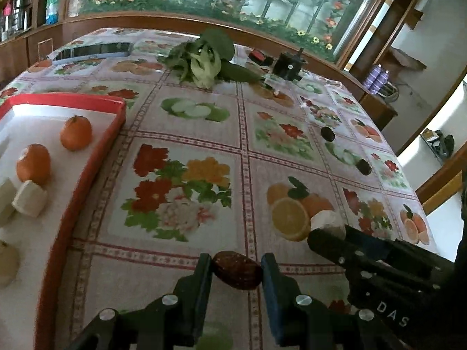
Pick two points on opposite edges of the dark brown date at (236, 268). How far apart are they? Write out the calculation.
Actual size ~ 1.9 cm
Opposite edges: (228, 285), (244, 255)
Size in the image = sqrt((244 - 228)**2 + (285 - 255)**2) = 34 px
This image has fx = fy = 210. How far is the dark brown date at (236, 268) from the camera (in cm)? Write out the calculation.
Depth = focal length * actual size / size in the image = 210 * 1.9 / 34 = 11.7 cm
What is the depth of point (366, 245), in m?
0.15
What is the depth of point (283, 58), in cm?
38.9
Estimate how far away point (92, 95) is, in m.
0.16
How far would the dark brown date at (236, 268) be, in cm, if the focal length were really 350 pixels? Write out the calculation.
Depth = focal length * actual size / size in the image = 350 * 1.9 / 34 = 19.6 cm
